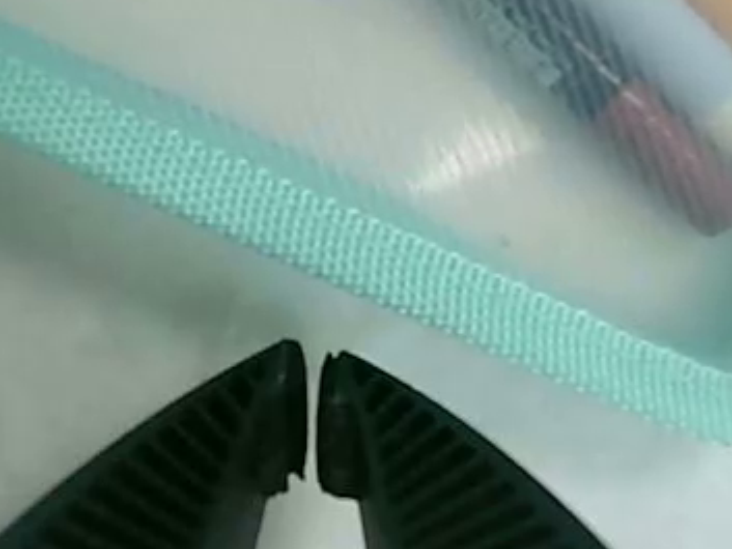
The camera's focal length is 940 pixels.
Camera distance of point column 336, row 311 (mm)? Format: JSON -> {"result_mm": 157}
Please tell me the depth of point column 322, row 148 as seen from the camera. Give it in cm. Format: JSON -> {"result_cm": 15.6}
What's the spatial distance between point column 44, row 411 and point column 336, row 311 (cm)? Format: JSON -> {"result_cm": 5.0}
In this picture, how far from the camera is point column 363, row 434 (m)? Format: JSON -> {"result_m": 0.114}
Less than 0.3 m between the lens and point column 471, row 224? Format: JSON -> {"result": true}
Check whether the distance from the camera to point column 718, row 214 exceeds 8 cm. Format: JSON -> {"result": true}
